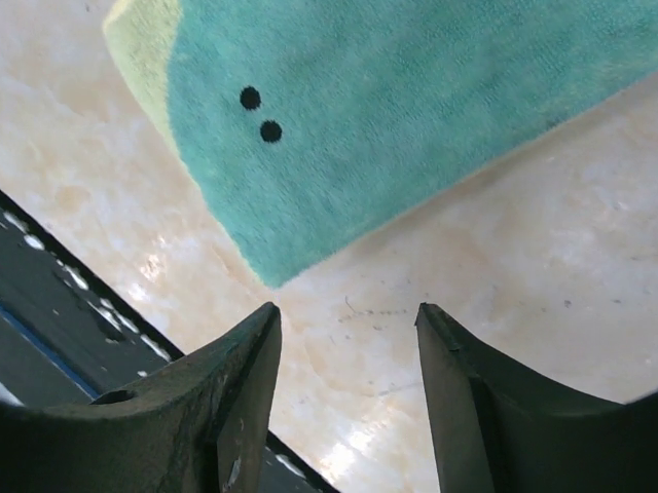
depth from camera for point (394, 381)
20.2 cm
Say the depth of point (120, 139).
21.7 cm
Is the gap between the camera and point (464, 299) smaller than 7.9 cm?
no
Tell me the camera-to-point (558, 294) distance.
16.3 cm
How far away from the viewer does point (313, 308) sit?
20.6 cm
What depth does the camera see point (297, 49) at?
15.7 cm
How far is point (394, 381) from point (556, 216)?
10.1 cm
